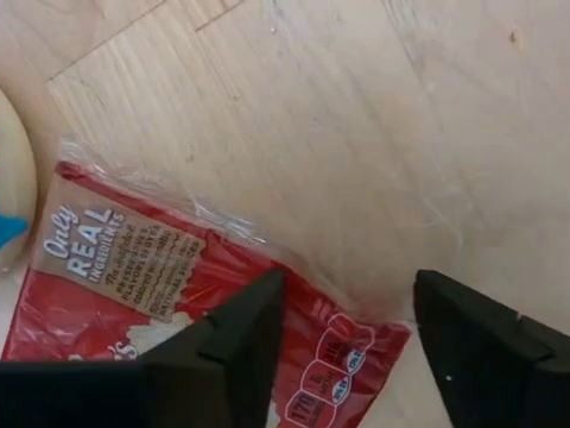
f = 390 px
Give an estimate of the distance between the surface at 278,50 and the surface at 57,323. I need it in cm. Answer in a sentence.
Measured in 3D, the distance from the surface at 278,50 to the surface at 57,323 is 9.7 centimetres.
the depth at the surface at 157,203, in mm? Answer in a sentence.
Looking through the camera, the surface at 157,203 is about 115 millimetres away.
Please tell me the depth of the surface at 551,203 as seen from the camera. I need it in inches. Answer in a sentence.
From where the picture was taken, the surface at 551,203 is about 3.8 inches away.
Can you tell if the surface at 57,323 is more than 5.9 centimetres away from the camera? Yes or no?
yes
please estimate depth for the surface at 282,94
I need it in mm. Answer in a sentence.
The surface at 282,94 sits 103 millimetres from the camera.
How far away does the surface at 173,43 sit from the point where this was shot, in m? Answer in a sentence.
In camera coordinates, the surface at 173,43 has a depth of 0.105 metres.
